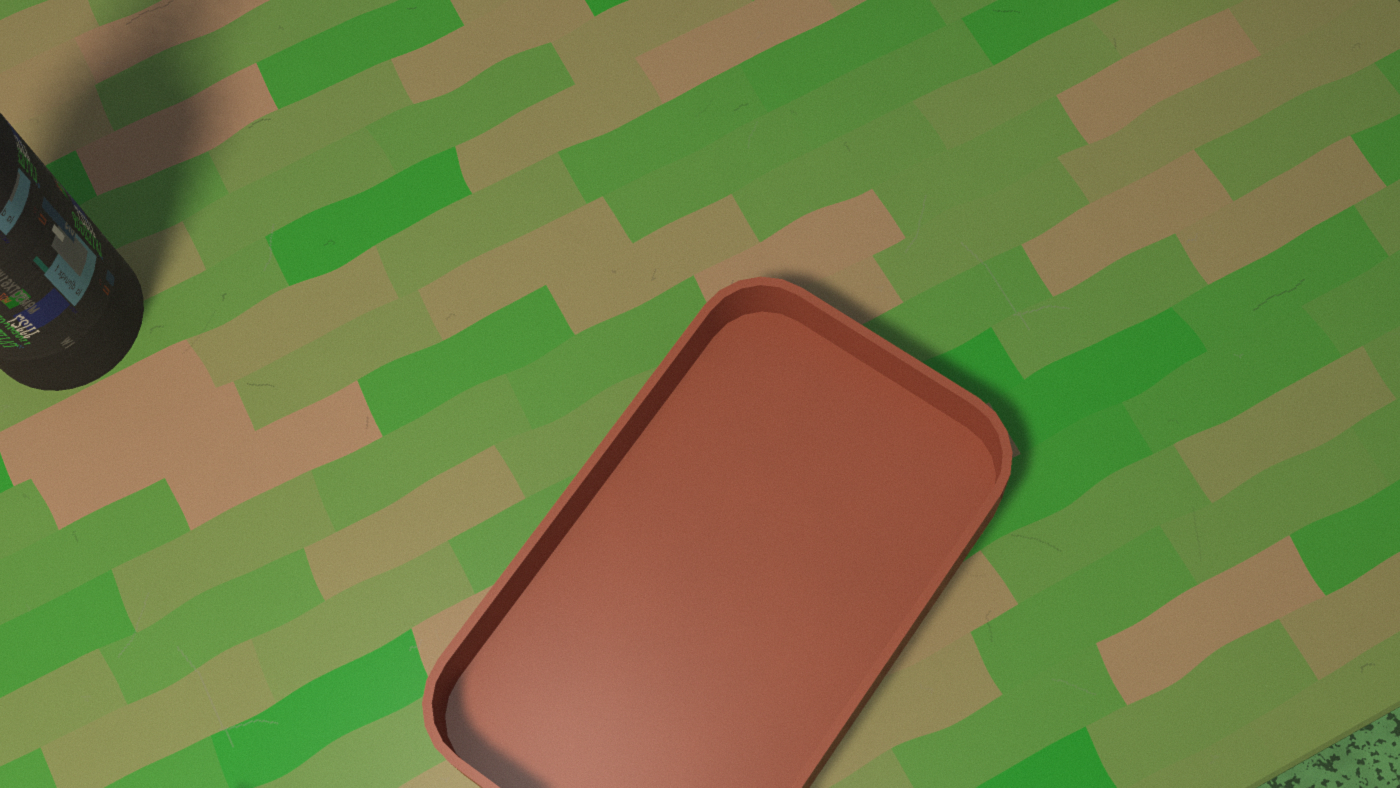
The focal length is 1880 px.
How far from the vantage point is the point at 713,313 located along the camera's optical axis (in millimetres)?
840

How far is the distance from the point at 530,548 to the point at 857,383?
16.8 centimetres

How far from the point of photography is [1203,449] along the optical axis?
0.84 m

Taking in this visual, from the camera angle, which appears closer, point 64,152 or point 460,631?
point 460,631

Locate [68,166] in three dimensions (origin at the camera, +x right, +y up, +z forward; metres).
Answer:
(-0.308, 0.111, 0.916)

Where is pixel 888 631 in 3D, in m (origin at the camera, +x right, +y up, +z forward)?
(0.082, -0.103, 0.813)

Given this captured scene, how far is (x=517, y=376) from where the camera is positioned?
866 mm

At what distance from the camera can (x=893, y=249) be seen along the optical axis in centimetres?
87.7

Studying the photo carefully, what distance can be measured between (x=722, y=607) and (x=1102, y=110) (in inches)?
11.87

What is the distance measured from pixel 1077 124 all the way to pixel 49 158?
498 millimetres

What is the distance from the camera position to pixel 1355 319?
85.3 centimetres

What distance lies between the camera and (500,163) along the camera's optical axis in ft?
2.96

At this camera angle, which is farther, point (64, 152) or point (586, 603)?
point (64, 152)

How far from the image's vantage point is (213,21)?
939 millimetres

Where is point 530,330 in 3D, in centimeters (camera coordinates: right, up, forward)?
(-7.9, 3.0, 87.3)

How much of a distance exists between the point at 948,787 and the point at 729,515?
0.15m

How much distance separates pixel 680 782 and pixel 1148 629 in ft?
0.69

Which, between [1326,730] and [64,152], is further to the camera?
[64,152]

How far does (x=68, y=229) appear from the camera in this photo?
797 mm

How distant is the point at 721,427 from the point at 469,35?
242mm

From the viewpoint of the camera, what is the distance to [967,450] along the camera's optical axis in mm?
839
